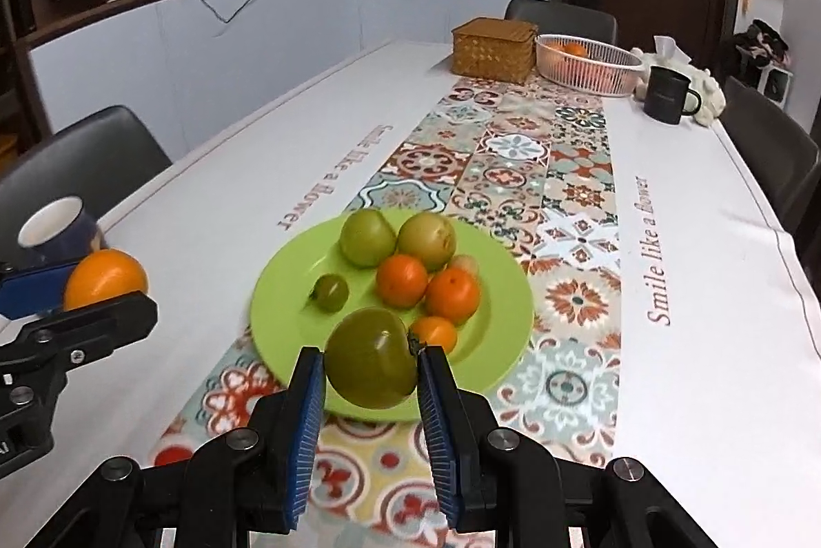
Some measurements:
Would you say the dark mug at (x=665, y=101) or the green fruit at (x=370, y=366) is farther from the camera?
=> the dark mug
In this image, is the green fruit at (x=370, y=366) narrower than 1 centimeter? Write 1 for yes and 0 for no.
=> 0
